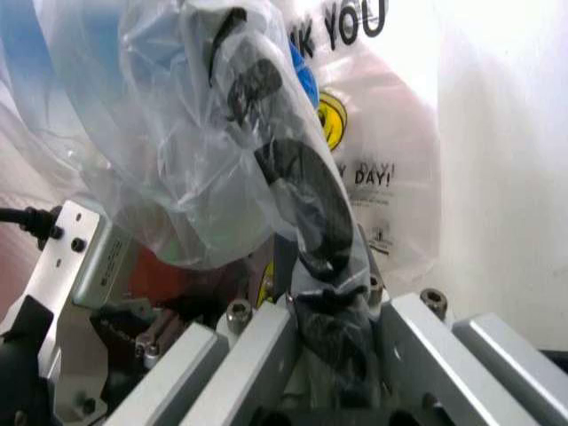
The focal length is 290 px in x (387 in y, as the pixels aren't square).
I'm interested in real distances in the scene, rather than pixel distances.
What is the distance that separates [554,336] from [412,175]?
0.321m

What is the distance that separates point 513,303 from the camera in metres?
0.421

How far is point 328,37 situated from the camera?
1.139 ft

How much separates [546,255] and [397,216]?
228mm

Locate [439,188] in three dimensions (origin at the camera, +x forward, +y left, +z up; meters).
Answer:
(0.308, -0.172, 0.021)

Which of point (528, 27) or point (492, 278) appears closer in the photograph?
point (528, 27)

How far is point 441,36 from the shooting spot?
1.135 feet

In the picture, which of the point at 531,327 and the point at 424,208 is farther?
the point at 531,327

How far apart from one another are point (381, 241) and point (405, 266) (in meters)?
0.038

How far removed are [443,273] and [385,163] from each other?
0.194 meters

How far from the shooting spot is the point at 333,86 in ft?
1.183

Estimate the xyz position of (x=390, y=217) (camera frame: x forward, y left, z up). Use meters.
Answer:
(0.361, -0.138, -0.003)

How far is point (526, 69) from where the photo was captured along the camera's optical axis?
33.3 centimetres

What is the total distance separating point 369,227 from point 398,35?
178 millimetres

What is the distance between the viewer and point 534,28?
0.320m

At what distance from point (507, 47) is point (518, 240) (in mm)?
195

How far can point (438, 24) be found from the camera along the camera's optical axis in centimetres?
34.3

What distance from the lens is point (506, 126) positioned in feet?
1.169

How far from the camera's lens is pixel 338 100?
36.0cm

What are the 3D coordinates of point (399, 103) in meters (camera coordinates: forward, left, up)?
(0.309, -0.129, 0.090)
